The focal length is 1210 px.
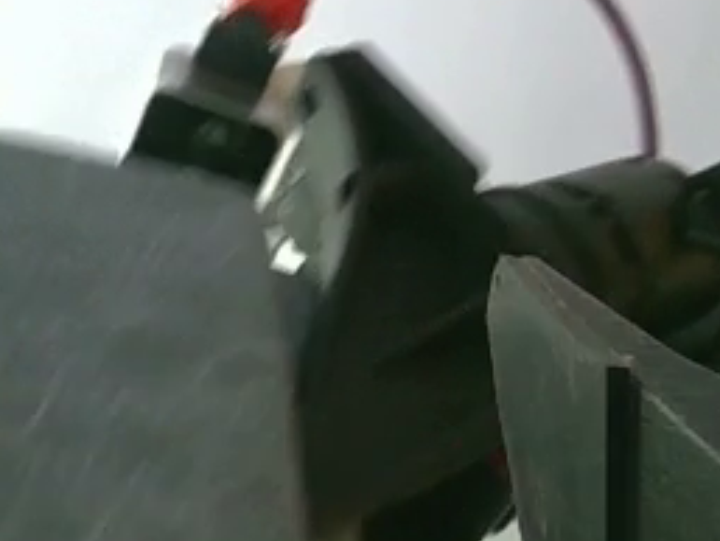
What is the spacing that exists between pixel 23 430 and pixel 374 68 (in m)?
0.138

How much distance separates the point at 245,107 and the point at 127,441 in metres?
0.163

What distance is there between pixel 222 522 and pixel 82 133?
30.21 inches

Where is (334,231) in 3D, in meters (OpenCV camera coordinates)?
(-0.006, -0.009, 0.270)

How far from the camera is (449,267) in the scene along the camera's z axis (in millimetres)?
270

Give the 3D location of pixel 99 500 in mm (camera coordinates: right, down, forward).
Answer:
(-40, 35, 186)

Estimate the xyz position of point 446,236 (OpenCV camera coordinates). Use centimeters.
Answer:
(1.9, -0.8, 27.4)

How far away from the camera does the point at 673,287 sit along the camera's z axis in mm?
352

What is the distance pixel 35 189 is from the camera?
0.227 meters

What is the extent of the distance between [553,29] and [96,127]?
370 mm

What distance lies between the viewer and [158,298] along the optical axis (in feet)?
0.711

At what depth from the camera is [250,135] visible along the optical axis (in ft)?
1.125

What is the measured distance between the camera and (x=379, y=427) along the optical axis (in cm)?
23.5

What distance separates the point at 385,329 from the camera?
252 mm

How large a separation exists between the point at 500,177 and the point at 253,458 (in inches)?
23.95

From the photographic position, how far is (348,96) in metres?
0.283

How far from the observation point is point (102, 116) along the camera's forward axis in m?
0.899
